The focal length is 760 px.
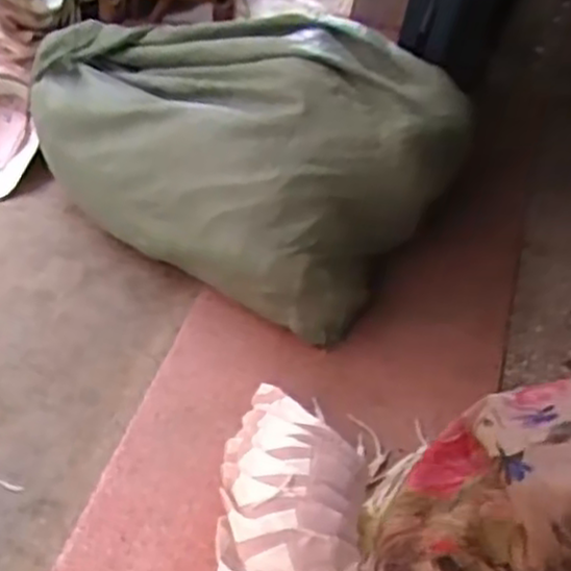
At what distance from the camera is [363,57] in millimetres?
1257

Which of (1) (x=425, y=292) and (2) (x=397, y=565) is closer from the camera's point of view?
(2) (x=397, y=565)

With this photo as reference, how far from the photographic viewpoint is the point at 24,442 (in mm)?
1076

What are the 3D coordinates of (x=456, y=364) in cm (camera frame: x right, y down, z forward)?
(27.8, 13.1, 128.4)

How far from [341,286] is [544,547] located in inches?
37.28

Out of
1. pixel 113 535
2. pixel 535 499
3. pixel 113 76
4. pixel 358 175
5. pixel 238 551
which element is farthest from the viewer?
pixel 113 76

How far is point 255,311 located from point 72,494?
1.398ft

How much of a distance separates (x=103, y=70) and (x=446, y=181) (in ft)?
2.038

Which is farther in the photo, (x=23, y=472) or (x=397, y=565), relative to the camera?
(x=23, y=472)

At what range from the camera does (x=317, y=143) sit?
1.165m

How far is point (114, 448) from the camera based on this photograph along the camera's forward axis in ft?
3.559

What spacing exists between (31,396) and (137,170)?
0.403 meters

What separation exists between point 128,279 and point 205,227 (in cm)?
22.4

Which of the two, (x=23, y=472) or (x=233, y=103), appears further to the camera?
(x=233, y=103)

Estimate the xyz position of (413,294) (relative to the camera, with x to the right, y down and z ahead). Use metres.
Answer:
(0.229, 0.019, 1.431)

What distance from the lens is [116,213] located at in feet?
4.297

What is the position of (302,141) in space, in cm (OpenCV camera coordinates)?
(2.3, -21.1, 117.1)

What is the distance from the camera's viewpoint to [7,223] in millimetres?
1454

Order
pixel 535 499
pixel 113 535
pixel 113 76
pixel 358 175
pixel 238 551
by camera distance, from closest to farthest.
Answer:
pixel 535 499 < pixel 238 551 < pixel 113 535 < pixel 358 175 < pixel 113 76

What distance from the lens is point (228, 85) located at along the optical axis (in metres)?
1.248

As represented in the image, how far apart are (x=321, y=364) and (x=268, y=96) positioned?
429 mm

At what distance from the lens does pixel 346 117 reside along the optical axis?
1.177 metres

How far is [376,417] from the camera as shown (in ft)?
3.850
